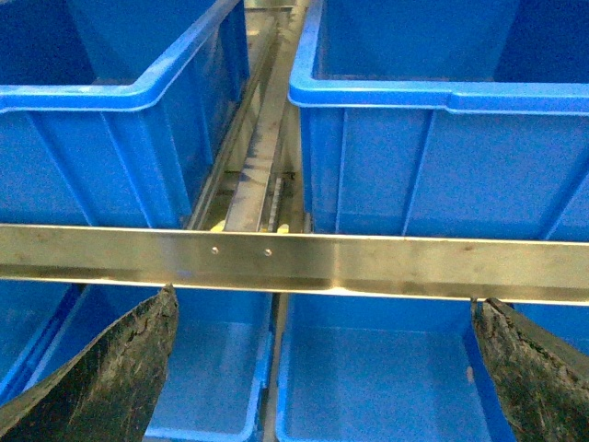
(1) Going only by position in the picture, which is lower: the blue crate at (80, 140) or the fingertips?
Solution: The fingertips.
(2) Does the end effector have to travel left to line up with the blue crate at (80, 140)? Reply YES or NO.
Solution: YES.
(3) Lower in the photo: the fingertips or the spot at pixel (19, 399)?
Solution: The spot at pixel (19, 399).
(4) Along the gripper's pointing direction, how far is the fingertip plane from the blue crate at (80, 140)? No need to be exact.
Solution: 24 cm.
